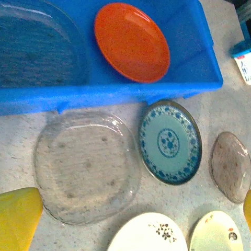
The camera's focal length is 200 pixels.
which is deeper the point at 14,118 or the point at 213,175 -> The point at 213,175.
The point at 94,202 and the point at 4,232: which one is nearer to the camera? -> The point at 4,232.
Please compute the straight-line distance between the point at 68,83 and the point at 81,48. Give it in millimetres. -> 63 millimetres.
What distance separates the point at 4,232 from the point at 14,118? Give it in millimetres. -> 208 millimetres.
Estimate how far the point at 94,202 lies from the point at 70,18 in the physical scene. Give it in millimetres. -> 264 millimetres.
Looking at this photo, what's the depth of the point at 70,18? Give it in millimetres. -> 301 millimetres.
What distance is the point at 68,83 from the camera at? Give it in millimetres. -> 293 millimetres.
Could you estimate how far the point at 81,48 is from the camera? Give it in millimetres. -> 314 millimetres.
